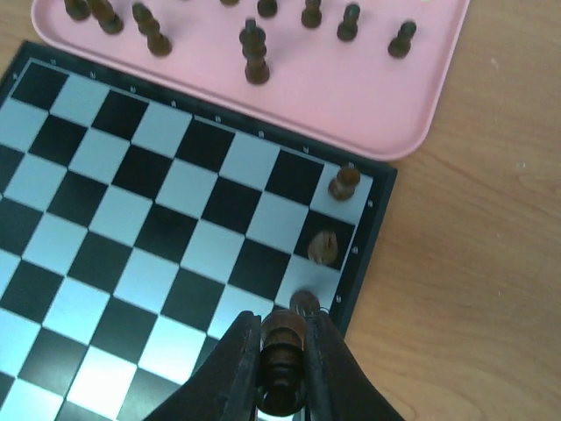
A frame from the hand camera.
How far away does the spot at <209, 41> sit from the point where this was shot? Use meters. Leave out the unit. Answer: 0.261
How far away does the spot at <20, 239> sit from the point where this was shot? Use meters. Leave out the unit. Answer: 0.217
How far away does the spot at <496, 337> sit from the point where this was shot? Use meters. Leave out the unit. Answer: 0.221
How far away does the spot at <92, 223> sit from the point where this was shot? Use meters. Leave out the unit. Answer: 0.219
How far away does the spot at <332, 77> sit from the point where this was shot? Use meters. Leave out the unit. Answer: 0.255
